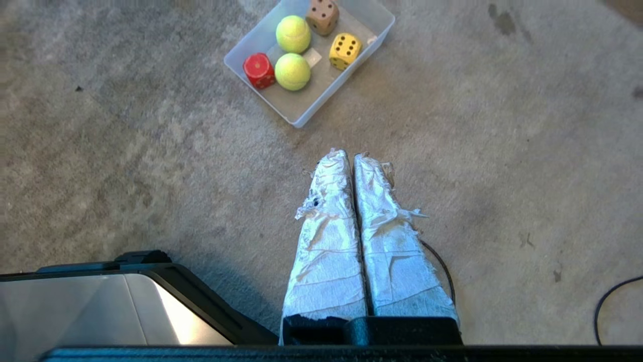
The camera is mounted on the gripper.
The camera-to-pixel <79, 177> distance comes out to 0.643 m.
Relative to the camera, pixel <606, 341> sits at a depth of 0.589 m.
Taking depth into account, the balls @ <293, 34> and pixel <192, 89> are 0.233 m apart.
